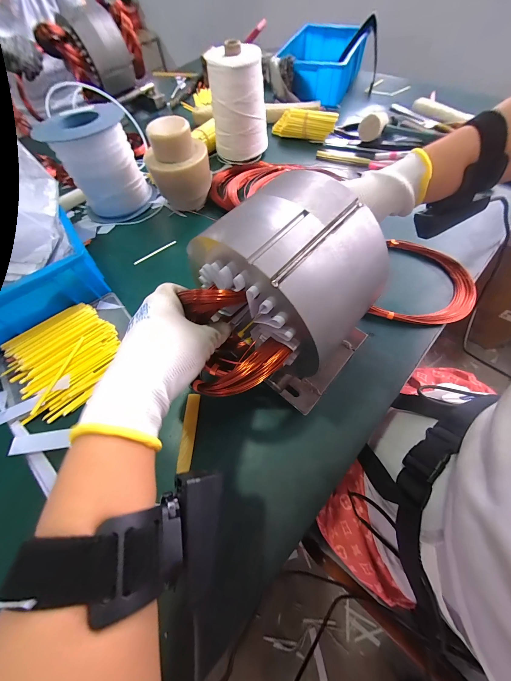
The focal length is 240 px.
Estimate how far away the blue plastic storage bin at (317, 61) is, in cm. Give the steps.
Endpoints: (277, 55), (363, 55)
True span ≈ 24.7 cm
Span in pixels = 363 - 277 = 86 px
Depth = focal length * true span / span in pixels = 240 * 24.7 / 86 = 68.9 cm
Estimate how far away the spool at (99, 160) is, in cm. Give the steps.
Endpoints: (72, 110), (112, 219)
True span ≈ 22.2 cm
Span in pixels = sqrt((112 - 72)^2 + (219 - 110)^2) = 116 px
Depth = focal length * true span / span in pixels = 240 * 22.2 / 116 = 45.9 cm
